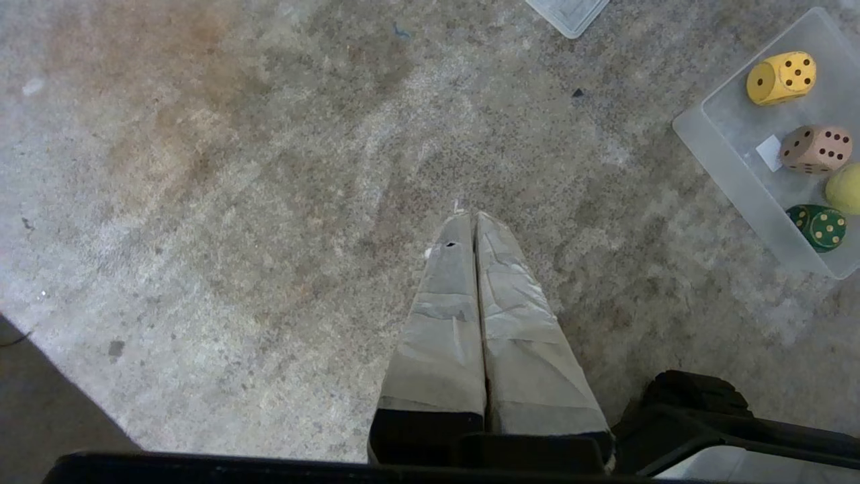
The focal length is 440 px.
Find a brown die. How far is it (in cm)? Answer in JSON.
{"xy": [816, 145], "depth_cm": 52.0}
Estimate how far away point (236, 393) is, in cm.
56.6
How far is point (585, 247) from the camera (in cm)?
57.1
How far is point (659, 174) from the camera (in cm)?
57.0
